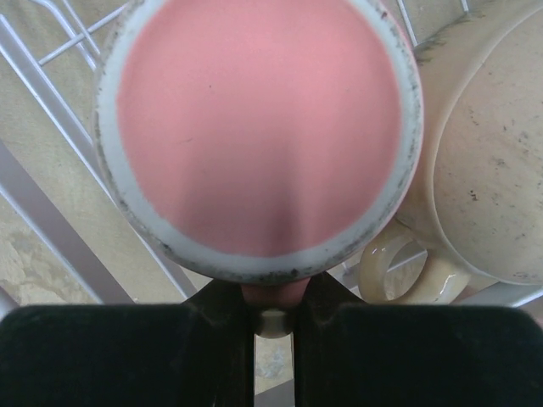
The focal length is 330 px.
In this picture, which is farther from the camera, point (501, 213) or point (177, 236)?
point (501, 213)

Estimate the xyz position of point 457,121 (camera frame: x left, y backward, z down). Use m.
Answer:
(-0.046, -0.085, -0.022)

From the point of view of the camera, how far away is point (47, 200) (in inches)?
8.38

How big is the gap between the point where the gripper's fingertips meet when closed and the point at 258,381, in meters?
0.178

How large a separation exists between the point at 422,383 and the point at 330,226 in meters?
0.035

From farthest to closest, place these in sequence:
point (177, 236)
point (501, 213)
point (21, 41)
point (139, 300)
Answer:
point (139, 300), point (21, 41), point (501, 213), point (177, 236)

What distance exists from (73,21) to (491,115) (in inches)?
8.18

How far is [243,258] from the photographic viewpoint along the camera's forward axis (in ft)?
0.207

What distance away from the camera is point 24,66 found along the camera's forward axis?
0.187 metres

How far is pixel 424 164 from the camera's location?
89 millimetres

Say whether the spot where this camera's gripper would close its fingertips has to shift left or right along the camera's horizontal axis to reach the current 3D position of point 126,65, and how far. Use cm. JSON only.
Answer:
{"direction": "left", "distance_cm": 2.4}

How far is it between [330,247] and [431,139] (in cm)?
4.7

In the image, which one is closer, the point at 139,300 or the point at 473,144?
the point at 473,144

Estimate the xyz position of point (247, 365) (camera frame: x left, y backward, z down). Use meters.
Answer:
(0.007, -0.074, 0.035)

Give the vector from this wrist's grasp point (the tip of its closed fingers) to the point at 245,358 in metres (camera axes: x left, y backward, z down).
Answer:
(0.006, 0.076, 0.018)

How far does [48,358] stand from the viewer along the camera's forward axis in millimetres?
32

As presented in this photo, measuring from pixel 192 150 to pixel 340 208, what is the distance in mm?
29

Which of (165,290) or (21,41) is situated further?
(165,290)

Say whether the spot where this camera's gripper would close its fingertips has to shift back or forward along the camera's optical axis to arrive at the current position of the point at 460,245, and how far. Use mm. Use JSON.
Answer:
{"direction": "back", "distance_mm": 62}

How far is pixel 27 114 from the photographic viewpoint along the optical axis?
0.195 meters

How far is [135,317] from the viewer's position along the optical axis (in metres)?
0.034

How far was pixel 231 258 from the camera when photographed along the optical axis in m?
0.063

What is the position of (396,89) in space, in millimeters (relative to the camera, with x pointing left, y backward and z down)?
(-22, -60, -22)

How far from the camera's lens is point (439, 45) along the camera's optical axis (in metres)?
0.100

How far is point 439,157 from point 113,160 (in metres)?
0.077

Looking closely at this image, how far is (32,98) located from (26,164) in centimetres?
4.1

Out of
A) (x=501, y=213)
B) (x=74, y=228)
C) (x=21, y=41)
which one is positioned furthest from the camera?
(x=74, y=228)
